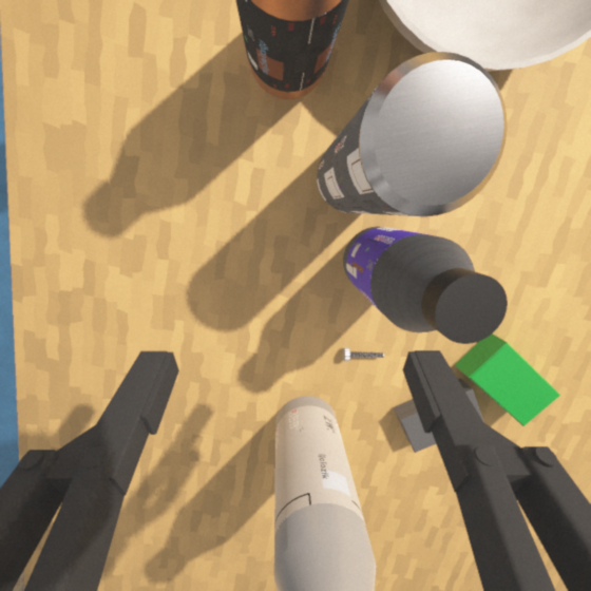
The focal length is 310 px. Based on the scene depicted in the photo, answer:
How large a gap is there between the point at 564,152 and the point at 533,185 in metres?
0.031

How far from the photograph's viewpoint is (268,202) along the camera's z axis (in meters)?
0.237

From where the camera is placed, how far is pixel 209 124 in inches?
8.69

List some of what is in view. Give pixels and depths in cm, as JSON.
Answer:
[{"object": "bottle", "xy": [424, 284], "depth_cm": 14.0}, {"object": "block", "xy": [508, 379], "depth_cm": 26.2}, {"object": "can", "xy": [418, 140], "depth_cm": 10.6}, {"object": "bolt", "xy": [360, 355], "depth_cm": 26.7}]

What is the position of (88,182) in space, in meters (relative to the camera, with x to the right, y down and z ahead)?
(-0.151, -0.083, 0.227)

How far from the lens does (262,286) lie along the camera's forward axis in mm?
254

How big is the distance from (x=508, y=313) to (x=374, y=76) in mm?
221

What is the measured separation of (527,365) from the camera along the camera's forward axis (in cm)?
25.9

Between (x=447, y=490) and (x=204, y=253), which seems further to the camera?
(x=447, y=490)

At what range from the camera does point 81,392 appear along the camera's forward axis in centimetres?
27.1

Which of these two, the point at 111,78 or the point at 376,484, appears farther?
the point at 376,484

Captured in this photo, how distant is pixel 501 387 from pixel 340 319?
0.148 meters

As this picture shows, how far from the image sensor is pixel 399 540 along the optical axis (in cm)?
33.8

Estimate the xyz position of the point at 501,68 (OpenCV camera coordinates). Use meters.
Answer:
(0.114, -0.126, 0.172)

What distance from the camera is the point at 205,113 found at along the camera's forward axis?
219mm

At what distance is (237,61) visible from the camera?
212 millimetres

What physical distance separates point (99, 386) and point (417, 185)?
0.957 ft

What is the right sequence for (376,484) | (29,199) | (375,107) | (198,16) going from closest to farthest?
(375,107) → (198,16) → (29,199) → (376,484)
